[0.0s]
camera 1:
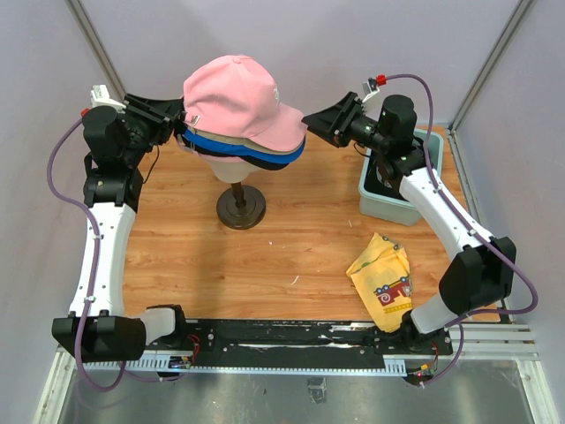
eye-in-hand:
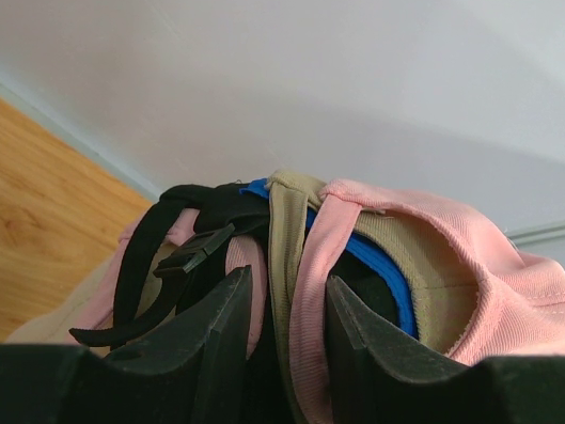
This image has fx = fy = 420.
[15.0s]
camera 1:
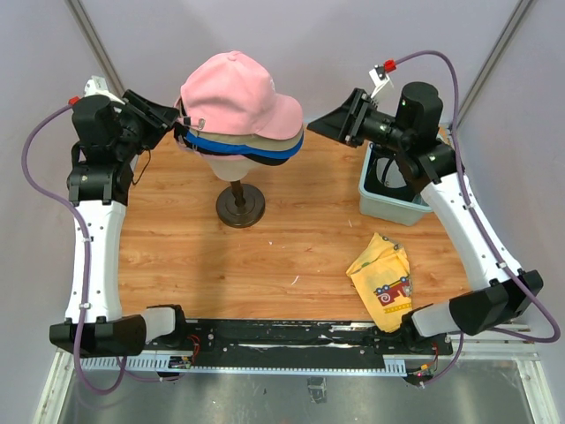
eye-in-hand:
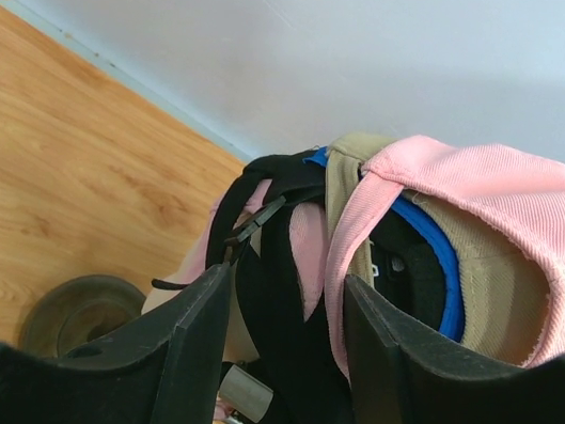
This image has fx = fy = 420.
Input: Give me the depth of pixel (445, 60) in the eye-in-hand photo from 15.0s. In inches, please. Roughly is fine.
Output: 22 inches
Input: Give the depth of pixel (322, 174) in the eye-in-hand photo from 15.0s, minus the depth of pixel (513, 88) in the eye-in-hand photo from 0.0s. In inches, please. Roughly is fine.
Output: -16 inches
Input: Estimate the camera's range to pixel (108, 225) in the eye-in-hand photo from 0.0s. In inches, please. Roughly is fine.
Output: 25 inches
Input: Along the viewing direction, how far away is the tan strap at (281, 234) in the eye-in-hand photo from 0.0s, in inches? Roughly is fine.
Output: 6 inches
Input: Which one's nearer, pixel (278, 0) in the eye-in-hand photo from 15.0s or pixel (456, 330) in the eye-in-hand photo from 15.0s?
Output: Pixel (456, 330) in the eye-in-hand photo from 15.0s
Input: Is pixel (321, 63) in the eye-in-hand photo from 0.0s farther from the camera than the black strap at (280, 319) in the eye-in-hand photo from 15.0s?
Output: Yes
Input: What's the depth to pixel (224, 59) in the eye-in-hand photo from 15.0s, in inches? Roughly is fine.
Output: 23 inches
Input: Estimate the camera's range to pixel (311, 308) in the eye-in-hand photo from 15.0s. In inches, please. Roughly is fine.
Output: 6 inches
